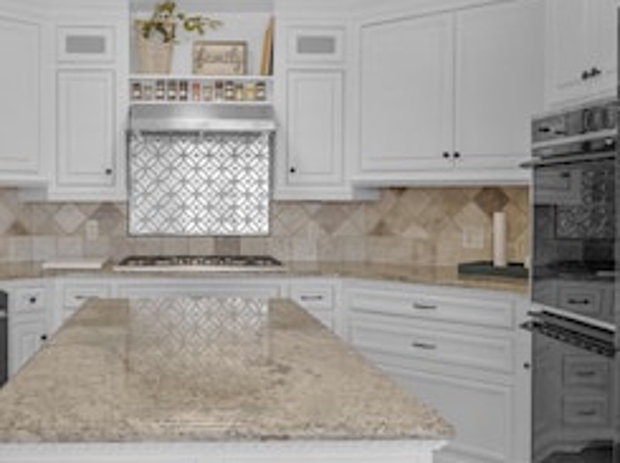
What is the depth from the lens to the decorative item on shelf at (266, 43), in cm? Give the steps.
Edge pixels: (272, 16), (267, 76)
True span parallel to the image plane: about 33.0 cm
Span in the image = sqrt((272 - 267)^2 + (76 - 16)^2) = 60 px
Focal length: about 850 px
Distance from the camera = focal length * true span / span in the image = 850 * 33.0 / 60 = 467.5 cm
